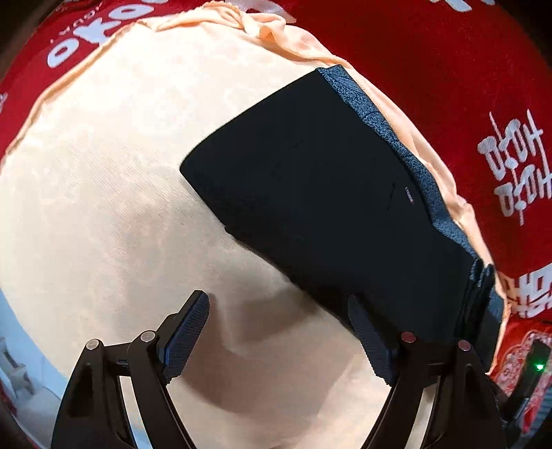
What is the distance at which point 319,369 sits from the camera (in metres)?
0.140

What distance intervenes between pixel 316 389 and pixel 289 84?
0.788 ft

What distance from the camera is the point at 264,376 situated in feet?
0.417

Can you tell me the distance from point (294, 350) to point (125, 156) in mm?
181

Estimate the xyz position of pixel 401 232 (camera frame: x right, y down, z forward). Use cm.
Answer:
(11.2, -0.2, 16.9)

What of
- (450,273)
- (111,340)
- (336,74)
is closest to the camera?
(111,340)

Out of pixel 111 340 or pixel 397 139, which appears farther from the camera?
pixel 397 139

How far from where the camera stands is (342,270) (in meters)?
0.147

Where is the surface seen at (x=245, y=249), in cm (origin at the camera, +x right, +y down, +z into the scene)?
(-2.0, 0.9, 13.2)

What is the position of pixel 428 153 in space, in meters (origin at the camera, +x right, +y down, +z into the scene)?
(0.197, -0.104, 0.209)

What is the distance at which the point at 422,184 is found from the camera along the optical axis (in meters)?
0.177

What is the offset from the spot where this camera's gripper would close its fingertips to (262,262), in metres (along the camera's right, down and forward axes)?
(-0.009, -0.017, 0.004)

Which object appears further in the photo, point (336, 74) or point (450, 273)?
point (450, 273)

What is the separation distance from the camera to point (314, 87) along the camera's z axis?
0.448 feet

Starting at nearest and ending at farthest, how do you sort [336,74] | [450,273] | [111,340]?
1. [111,340]
2. [336,74]
3. [450,273]

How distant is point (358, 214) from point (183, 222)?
0.123m

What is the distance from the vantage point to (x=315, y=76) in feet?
0.449

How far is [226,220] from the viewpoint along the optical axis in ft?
0.419

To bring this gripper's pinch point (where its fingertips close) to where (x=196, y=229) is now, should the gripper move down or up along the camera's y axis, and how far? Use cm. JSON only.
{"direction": "up", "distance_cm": 3.7}

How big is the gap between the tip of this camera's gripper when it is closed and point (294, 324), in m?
0.031

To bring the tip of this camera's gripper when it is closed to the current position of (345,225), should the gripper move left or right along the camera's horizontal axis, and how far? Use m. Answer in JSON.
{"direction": "right", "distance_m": 0.050}

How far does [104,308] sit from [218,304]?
0.269 feet

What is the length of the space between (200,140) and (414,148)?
0.796 feet

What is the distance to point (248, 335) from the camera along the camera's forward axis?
127mm

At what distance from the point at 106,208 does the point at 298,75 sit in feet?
0.650

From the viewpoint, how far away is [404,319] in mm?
165
